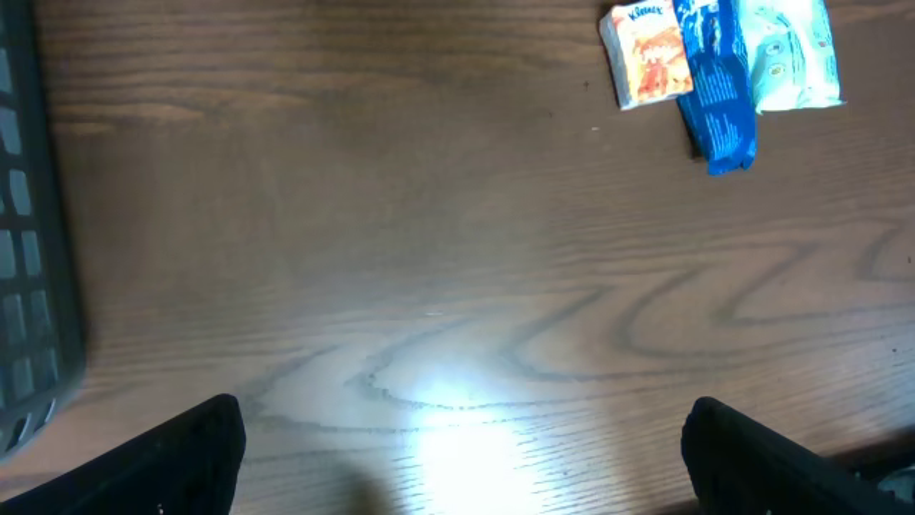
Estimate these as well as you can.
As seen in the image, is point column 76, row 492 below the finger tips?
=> Yes.
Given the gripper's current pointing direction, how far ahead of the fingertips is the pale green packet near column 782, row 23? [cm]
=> 34.9 cm.
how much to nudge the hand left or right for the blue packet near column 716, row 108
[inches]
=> 8.0 in to the right.
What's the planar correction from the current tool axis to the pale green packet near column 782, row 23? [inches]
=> 10.3 in to the right, 3.1 in up.
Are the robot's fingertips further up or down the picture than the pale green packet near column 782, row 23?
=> Down.
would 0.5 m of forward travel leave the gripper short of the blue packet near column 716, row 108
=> No.
